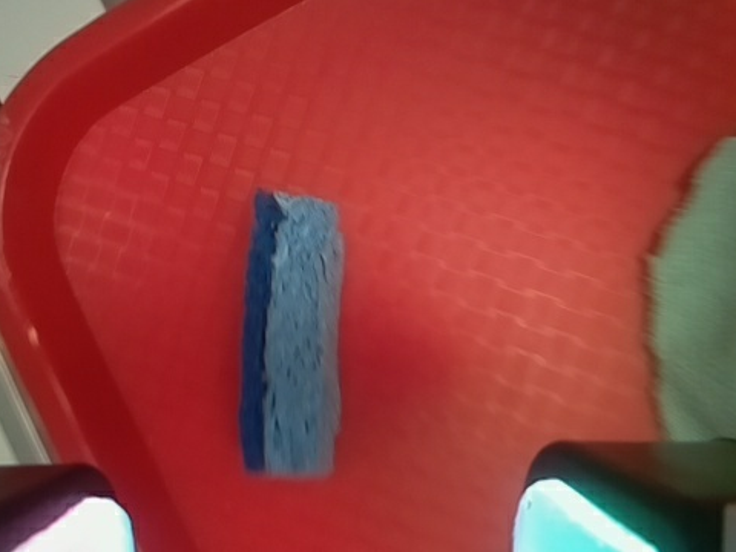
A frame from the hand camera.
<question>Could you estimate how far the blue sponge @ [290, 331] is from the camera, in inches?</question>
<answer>Approximately 4.6 in.</answer>
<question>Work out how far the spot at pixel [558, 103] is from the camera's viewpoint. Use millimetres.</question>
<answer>Approximately 150 mm.</answer>
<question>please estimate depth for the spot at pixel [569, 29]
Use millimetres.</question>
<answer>Approximately 152 mm.</answer>
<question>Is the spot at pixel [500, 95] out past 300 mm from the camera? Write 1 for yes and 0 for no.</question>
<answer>0</answer>
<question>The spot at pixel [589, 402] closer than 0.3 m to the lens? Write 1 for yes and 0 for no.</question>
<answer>1</answer>
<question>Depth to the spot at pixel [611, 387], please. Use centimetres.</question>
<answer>Approximately 14.6 cm.</answer>
